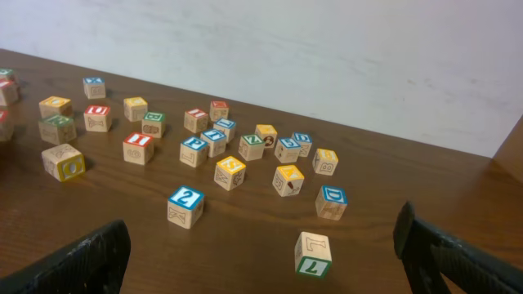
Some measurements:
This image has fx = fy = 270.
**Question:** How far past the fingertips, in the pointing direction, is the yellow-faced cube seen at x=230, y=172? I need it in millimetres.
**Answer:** 226 millimetres.

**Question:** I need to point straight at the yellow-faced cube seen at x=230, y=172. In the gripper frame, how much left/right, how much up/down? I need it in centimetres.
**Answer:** Left 3.9 centimetres, then down 10.3 centimetres.

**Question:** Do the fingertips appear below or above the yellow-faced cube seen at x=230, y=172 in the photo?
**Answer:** Below.

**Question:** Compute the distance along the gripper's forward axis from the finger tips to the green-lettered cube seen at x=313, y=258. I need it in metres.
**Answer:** 0.120 metres.

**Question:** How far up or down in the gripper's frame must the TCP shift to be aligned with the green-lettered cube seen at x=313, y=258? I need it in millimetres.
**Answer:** Down 139 millimetres.

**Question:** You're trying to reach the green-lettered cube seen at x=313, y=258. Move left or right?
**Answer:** Right.

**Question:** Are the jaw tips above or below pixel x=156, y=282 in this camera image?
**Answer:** Above.

